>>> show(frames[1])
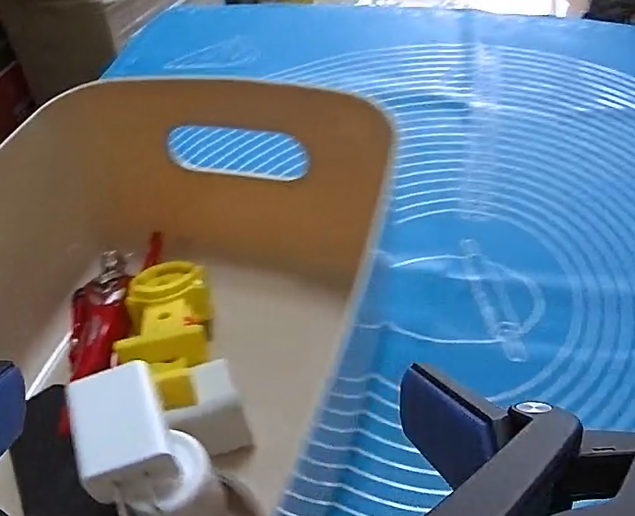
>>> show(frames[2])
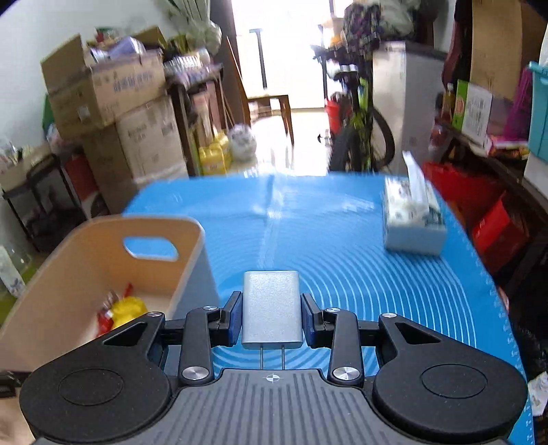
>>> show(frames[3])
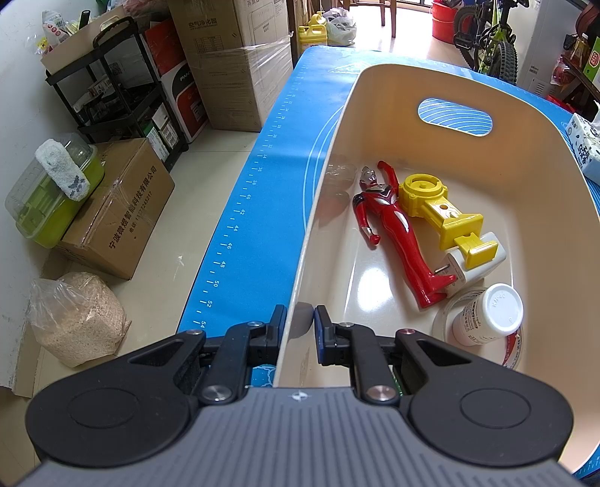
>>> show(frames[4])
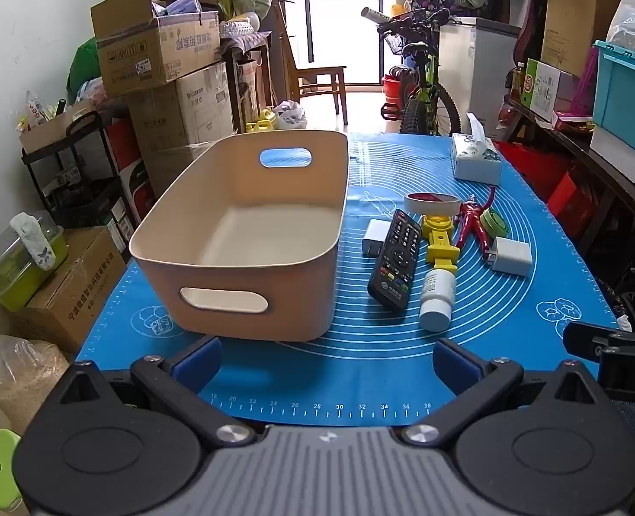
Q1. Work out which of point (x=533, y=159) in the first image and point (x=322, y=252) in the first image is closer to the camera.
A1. point (x=322, y=252) in the first image

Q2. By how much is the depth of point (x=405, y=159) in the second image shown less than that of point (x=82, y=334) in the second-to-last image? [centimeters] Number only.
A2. 19.6

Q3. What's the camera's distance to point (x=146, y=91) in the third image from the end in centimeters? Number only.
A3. 82.3

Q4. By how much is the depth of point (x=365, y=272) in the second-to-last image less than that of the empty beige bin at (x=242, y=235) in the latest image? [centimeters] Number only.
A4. 22.0

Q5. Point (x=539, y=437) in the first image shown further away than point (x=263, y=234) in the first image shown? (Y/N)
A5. N

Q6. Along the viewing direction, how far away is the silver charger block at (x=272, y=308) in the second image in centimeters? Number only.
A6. 12.1

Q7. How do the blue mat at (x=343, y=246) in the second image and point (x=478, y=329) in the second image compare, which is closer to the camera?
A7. point (x=478, y=329) in the second image

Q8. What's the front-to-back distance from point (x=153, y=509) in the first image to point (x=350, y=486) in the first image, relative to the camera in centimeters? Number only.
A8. 6.7

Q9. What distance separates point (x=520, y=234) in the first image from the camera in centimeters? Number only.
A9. 38.9

